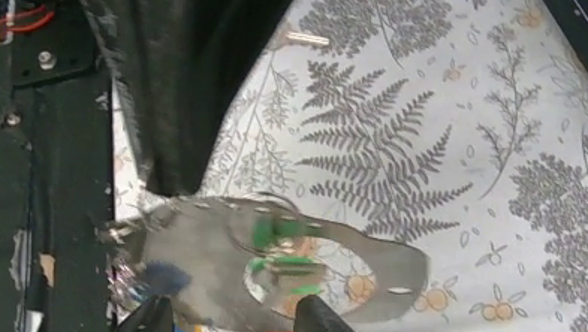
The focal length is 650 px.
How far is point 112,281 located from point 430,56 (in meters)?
0.263

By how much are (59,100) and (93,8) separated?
0.353 metres

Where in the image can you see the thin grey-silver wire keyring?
(195, 240)

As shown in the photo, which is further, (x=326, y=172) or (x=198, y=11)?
(x=326, y=172)

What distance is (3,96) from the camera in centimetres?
50.1

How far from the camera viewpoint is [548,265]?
37.9 centimetres

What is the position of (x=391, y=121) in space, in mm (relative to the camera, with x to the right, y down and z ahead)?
(63, -28, 440)

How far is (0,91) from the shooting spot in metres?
0.503

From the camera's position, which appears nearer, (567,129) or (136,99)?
(136,99)

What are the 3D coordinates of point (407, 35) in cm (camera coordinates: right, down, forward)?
(7.8, -9.0, 47.2)

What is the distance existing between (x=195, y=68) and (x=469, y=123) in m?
0.294

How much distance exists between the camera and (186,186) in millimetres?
183

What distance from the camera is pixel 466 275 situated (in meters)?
0.383

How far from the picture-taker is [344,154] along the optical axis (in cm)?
43.4

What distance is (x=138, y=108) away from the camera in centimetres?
17.3

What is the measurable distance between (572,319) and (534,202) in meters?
0.072

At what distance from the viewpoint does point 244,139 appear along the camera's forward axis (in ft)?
1.481

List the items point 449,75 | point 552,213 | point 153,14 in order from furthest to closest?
point 449,75 > point 552,213 > point 153,14
